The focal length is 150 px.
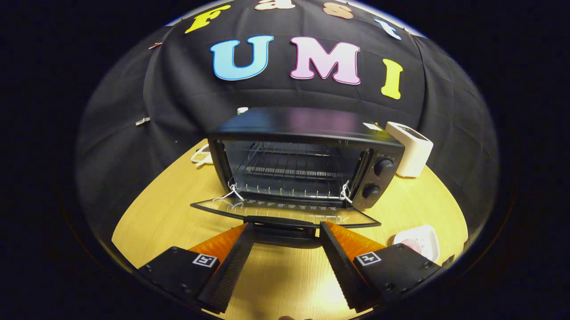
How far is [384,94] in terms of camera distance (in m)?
0.599

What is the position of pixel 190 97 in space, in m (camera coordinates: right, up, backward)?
(-0.518, 0.418, -0.557)

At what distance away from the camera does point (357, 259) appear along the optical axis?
2.49 inches

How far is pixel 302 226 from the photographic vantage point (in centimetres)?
13.9

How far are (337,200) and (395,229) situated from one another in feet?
0.568

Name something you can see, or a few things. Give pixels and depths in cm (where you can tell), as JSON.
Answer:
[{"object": "dark handle", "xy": [282, 226]}, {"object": "round wooden table", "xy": [169, 213], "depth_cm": 25.3}]

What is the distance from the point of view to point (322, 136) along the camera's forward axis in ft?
0.614

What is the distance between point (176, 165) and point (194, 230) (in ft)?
1.154

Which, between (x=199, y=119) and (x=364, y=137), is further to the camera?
(x=199, y=119)

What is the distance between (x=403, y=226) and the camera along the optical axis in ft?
0.766

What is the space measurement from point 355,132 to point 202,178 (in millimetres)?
416

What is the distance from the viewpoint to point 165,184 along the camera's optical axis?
341 mm

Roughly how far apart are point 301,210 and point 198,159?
406 mm

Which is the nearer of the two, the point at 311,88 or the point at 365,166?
the point at 365,166

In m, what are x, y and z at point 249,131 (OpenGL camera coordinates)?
(-0.056, 0.055, -0.196)

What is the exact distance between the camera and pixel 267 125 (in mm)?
218

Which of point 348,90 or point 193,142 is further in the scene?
point 193,142

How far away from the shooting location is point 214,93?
1.932 feet
